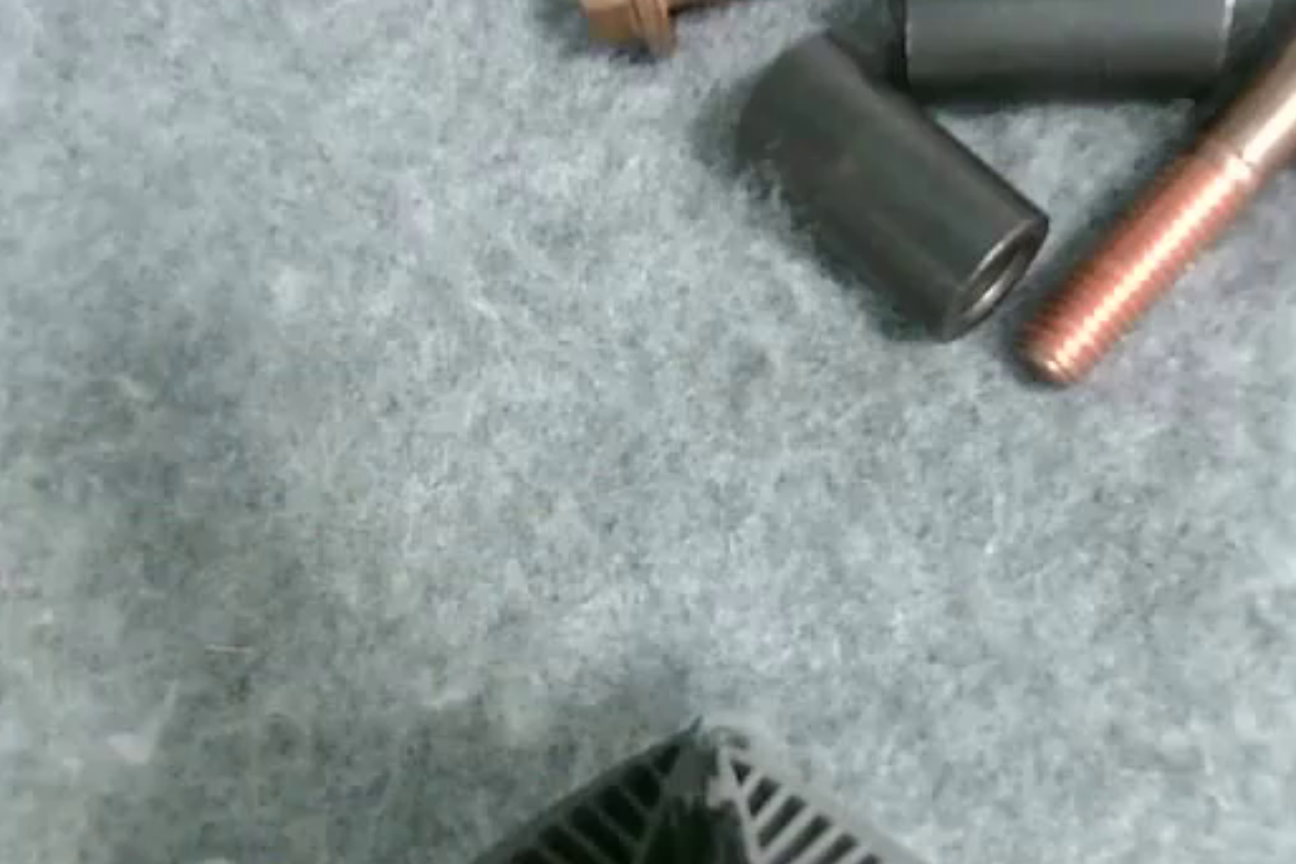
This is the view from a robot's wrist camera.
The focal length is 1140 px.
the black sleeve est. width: 0.018 metres.
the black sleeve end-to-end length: 0.037 metres.
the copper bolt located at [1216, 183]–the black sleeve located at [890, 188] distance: 0.034 metres.
